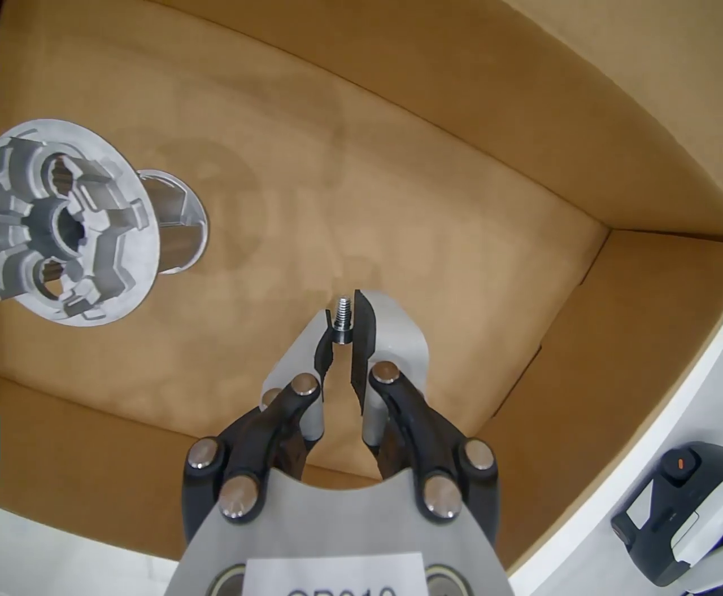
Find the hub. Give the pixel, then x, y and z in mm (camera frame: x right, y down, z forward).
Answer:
(67,219), at (-83, -22, 73)

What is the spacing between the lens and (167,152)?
115mm

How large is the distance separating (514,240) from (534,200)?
0.02 meters

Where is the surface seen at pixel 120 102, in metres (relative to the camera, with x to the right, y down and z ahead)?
(-0.102, -0.083, 0.107)

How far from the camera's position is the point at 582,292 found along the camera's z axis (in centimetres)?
15.1

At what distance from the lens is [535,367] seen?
0.16 meters

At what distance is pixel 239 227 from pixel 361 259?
61 millimetres

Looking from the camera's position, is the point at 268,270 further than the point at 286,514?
Yes

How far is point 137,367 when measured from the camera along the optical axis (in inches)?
5.80

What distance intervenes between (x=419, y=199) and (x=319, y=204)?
4.9cm

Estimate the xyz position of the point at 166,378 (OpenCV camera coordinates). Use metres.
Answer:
(-0.107, 0.048, 0.151)

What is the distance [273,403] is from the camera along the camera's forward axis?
0.08 metres

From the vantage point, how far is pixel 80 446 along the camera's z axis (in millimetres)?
134

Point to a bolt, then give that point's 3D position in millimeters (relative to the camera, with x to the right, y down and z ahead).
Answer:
(342, 323), at (-6, 13, 120)

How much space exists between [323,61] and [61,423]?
0.23m

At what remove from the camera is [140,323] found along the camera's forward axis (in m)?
0.14

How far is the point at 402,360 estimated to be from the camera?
0.10 m

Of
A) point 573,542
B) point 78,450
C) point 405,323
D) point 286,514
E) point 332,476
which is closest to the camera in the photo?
point 286,514

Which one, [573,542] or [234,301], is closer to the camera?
[234,301]
